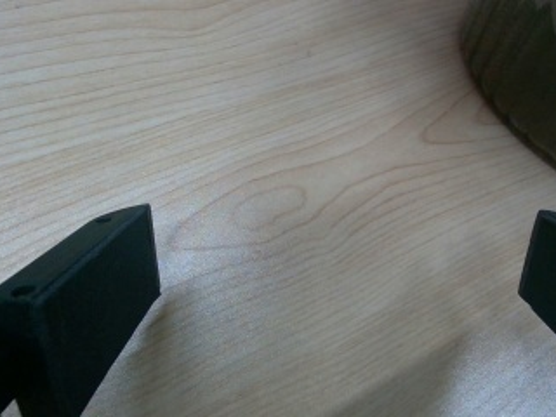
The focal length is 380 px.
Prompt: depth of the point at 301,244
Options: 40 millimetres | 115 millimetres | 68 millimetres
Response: 115 millimetres

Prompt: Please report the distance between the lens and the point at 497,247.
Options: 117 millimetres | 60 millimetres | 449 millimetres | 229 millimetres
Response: 117 millimetres

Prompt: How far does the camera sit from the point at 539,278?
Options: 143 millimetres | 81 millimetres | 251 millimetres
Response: 81 millimetres

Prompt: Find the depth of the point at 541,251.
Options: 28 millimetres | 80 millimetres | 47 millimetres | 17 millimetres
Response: 80 millimetres

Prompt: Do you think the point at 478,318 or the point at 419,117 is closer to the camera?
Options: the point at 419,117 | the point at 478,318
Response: the point at 478,318

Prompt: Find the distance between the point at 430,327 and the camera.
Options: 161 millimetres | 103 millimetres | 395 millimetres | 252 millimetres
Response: 103 millimetres

